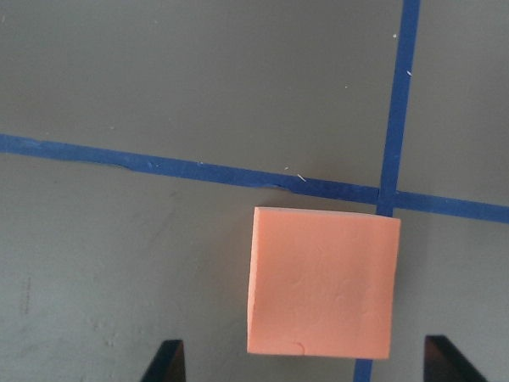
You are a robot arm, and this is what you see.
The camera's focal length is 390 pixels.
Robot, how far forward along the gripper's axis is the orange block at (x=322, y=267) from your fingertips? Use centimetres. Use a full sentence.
The approach-axis offset between the TCP and the orange block at (x=322, y=267) is 1.0 cm.
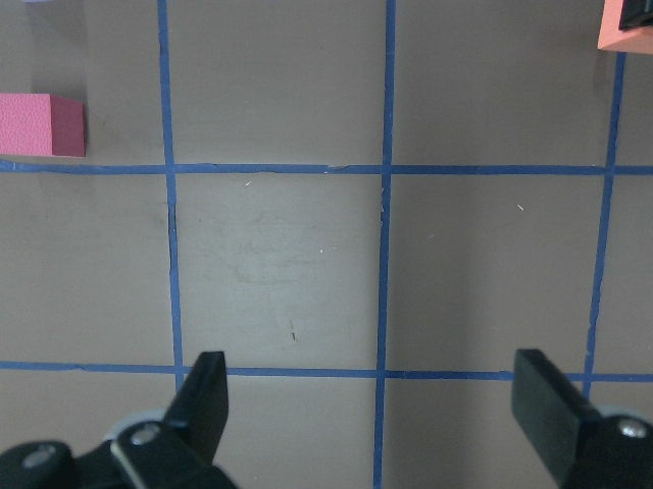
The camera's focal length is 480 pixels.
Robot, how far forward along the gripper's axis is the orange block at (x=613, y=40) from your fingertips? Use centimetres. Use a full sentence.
The approach-axis offset between the TCP and the orange block at (x=613, y=40) is 31.0 cm.
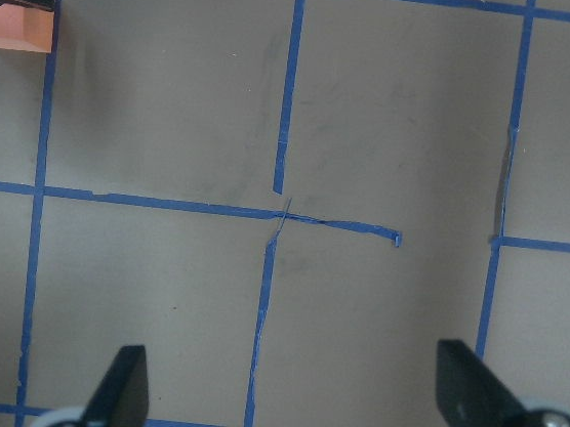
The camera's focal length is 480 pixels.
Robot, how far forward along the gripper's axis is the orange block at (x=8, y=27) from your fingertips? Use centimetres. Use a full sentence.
The approach-axis offset between the TCP and the orange block at (x=8, y=27) is 27.4 cm.
